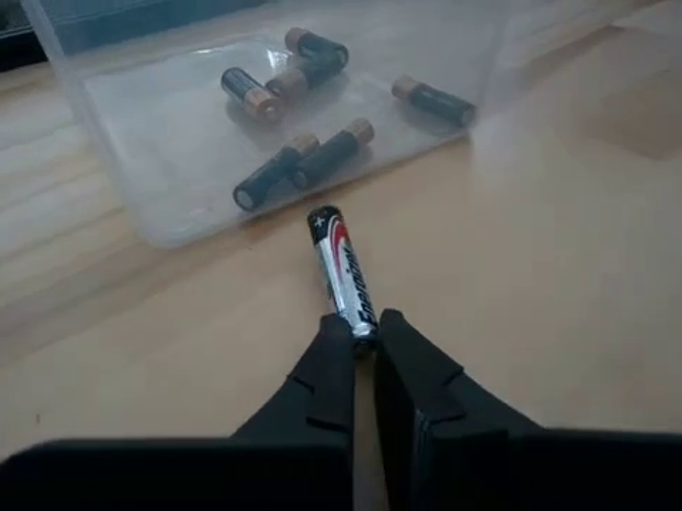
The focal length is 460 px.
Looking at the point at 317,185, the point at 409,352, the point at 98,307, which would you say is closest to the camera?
the point at 409,352

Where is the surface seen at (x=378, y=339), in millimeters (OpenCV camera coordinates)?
(7, 17, 91)

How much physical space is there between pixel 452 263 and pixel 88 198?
11.1 cm

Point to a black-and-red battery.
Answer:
(341, 270)

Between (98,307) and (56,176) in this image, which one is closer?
(98,307)

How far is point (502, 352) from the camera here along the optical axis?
0.095 meters

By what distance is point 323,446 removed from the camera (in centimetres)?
3.4

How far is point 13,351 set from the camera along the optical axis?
9.7 centimetres

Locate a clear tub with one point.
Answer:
(164, 199)

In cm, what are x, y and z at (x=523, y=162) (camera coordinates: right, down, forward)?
(5.5, -2.8, 14.5)

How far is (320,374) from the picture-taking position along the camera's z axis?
74mm

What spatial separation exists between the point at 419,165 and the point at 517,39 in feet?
0.389

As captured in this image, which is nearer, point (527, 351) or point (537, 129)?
point (527, 351)

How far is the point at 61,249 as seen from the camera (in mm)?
122

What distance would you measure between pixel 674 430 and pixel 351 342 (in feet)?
0.189

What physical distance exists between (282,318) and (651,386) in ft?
0.241

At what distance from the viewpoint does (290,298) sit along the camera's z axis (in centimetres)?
10.9

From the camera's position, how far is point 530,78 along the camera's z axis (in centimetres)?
18.9

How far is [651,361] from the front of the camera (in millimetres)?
93
